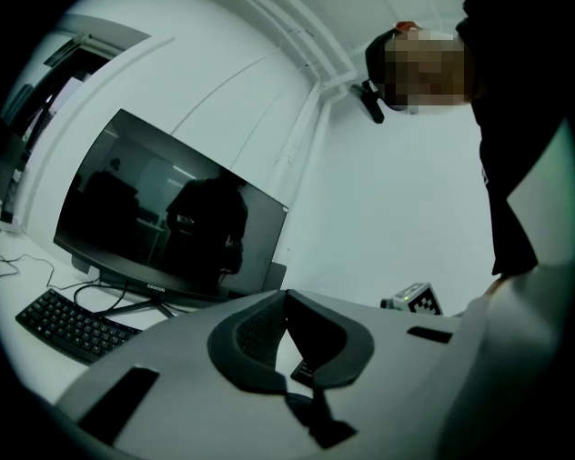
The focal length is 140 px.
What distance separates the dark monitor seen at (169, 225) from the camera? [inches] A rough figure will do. The depth is 11 inches.
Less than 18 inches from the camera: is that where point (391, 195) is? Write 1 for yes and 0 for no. 0
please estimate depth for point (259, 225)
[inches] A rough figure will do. Somewhere near 17 inches.
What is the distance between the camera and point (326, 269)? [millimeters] 840 millimeters or so.
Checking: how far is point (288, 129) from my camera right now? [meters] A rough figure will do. 0.83 meters, roughly.
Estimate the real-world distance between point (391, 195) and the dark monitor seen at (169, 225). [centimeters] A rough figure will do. That's roughly 104 centimeters.
